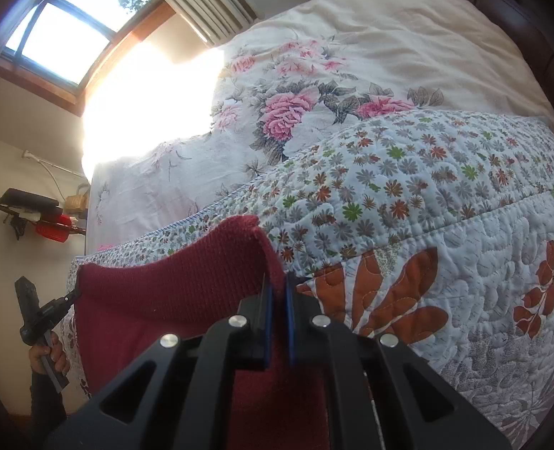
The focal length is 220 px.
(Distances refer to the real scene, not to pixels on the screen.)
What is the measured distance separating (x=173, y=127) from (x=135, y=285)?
2.055 feet

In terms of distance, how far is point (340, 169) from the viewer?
0.168 m

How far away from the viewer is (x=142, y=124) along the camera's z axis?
31.55 inches

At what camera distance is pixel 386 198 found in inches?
5.62

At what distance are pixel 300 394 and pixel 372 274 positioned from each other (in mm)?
94

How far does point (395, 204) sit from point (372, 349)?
10.8cm

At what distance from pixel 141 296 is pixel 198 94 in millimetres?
692

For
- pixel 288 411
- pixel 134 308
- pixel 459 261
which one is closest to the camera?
pixel 288 411

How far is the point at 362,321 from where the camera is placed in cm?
13.9

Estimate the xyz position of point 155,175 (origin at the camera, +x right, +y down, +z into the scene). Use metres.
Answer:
(-0.387, -0.158, 0.612)

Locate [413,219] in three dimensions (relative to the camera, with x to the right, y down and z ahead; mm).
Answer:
(96, -4, 134)

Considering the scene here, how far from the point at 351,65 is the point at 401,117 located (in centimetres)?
31.4

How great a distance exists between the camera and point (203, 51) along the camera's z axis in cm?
108.5

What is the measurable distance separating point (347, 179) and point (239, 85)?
54.3 cm

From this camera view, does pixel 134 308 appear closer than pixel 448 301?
No

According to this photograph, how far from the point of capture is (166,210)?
0.550 m

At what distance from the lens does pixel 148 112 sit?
2.660ft

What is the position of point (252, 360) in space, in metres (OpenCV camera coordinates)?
(-0.008, 0.044, 0.062)

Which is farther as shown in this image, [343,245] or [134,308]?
[134,308]

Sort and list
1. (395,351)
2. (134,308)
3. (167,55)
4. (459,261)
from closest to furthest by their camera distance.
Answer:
(395,351) < (459,261) < (134,308) < (167,55)

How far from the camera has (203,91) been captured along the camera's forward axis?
61.9cm

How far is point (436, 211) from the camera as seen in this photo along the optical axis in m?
0.126

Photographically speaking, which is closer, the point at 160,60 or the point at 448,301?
the point at 448,301
